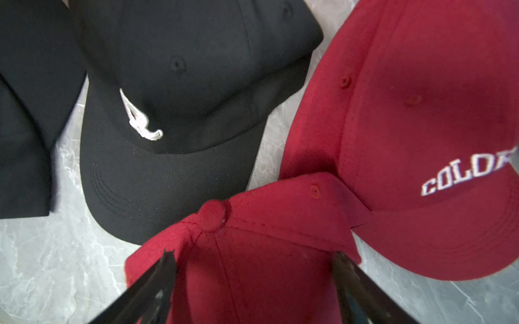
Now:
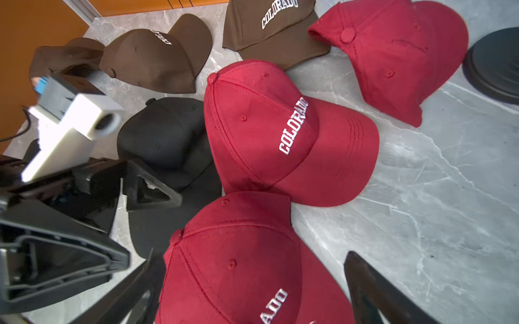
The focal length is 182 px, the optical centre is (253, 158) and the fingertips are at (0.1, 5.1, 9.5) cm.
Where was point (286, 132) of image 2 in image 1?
[455, 166]
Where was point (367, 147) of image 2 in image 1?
[514, 240]
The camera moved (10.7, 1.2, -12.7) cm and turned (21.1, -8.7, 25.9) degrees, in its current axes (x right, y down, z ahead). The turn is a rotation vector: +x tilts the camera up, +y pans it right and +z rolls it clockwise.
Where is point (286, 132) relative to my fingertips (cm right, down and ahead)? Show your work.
Same point in image 1: (455, 166)
Lens distortion: small
With the camera's turn undone = (455, 166) rotated by (-21.1, 8.7, -25.9) degrees = (520, 125)
Disparity in x = 520 - 286 = 234 px
Pixels from centre = 520 - 253 = 267 px
Depth = (focal length × move right - pixels from centre × move ahead) / disparity = (182 × 10.7 - 267 × (-12.7)) / 234 = (1947.4 - (-3390.9)) / 234 = 5338.3 / 234 = 22.8 cm
Right of the camera ≈ 4.1 cm
Down from the camera ≈ -3.0 cm
From the fingertips = (right, down, depth) - fingertips = (4.1, -3.0, 22.8) - (0.1, 5.1, 9.5) = (4.0, -8.1, 13.3) cm
If I closed now, would that point be between the fingertips? no
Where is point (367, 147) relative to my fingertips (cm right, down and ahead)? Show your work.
Same point in image 1: (514, 240)
Lens distortion: small
With the camera's turn undone = (514, 240) rotated by (-21.1, 8.7, -25.9) degrees = (714, 169)
Disparity in x = 714 - 367 = 347 px
Pixels from centre = 714 - 253 = 461 px
Depth = (focal length × move right - pixels from centre × move ahead) / disparity = (182 × 10.7 - 461 × (-12.7)) / 347 = (1947.4 - (-5854.7)) / 347 = 7802.1 / 347 = 22.5 cm
Right of the camera = (x - centre x) × depth / focal length = (367 - 253) × 22.5 / 182 = 14.1 cm
Down from the camera = (y - centre y) × depth / focal length = (147 - 158) × 22.5 / 182 = -1.4 cm
From the fingertips = (right, down, depth) - fingertips = (14.1, -1.4, 22.5) - (0.1, 5.1, 9.5) = (14.0, -6.5, 13.0) cm
If I closed now, would that point be between the fingertips? no
